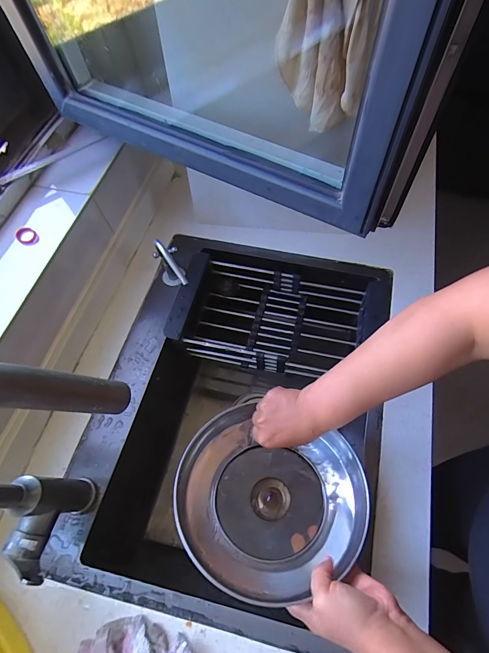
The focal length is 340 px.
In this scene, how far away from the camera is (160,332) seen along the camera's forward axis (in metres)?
0.623

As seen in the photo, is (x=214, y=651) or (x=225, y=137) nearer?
(x=214, y=651)

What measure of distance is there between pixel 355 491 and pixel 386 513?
6.3cm

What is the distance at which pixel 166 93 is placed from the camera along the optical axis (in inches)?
23.80

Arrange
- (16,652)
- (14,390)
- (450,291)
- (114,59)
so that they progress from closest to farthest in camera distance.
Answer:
(14,390) → (450,291) → (16,652) → (114,59)

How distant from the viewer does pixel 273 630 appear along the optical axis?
1.325ft

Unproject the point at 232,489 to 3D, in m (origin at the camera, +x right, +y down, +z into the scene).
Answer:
(-0.015, 0.231, 0.470)

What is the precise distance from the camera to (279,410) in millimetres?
431

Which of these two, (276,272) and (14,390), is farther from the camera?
(276,272)

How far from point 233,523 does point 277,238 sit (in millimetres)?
527

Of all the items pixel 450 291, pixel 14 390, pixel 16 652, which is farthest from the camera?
pixel 16 652

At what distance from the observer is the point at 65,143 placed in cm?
65.4

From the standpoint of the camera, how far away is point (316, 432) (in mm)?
415

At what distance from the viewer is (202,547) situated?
1.357 feet

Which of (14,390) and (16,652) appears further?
(16,652)

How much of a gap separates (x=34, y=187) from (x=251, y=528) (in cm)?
64.1

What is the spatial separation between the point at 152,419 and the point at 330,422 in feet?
1.747

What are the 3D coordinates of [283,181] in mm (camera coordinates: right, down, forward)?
(55, -193, 457)

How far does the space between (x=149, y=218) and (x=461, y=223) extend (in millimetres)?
1438

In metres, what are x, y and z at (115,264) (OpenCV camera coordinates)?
(-0.238, -0.114, 0.655)

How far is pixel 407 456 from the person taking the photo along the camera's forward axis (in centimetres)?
48.7

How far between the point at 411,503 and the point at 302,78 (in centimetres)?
62.3

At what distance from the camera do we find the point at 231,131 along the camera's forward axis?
49.5 cm
